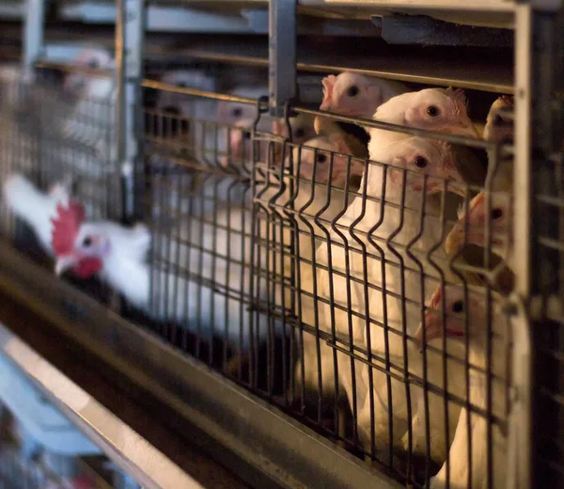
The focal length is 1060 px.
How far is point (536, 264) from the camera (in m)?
0.79
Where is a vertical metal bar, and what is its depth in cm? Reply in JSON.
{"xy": [522, 149], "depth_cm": 77.8}
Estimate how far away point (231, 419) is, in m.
1.08
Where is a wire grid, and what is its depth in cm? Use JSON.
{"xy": [321, 281], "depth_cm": 113.4}
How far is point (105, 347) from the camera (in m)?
1.28
